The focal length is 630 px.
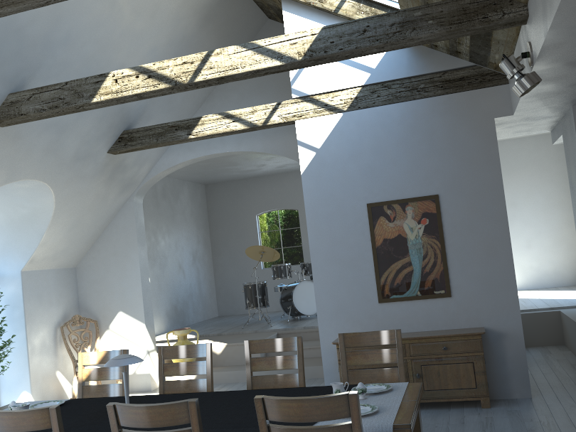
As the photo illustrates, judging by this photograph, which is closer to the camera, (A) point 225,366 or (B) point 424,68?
(B) point 424,68

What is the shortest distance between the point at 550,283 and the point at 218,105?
7492 mm

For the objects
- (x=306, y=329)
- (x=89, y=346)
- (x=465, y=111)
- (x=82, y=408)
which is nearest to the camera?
(x=82, y=408)

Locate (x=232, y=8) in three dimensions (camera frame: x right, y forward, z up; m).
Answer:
(-0.66, 7.48, 2.46)

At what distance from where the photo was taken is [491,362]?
6.27 metres

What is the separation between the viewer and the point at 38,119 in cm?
567

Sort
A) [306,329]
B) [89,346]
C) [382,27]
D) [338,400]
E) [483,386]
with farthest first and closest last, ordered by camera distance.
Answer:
[306,329] > [89,346] > [483,386] > [382,27] > [338,400]

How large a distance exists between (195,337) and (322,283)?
4.31 m

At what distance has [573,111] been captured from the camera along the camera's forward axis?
6.16 meters

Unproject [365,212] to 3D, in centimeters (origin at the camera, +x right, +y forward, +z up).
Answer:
(81, 666, 4)

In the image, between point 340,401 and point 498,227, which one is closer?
point 340,401

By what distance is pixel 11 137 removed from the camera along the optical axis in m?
5.98

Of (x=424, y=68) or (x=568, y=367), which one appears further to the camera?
(x=568, y=367)

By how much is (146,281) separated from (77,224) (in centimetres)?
133

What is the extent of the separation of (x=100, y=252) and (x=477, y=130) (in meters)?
5.40

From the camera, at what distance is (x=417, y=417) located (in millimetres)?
3821

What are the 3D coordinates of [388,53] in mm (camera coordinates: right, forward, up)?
(1055, 6653, 1706)

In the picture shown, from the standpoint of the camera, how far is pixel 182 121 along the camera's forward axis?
23.9 feet

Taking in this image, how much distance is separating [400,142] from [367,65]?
90 centimetres

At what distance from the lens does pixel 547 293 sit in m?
11.1

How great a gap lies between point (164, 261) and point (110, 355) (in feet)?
21.5

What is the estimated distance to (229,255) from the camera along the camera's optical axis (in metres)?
13.9

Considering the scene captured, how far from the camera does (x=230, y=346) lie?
910 centimetres
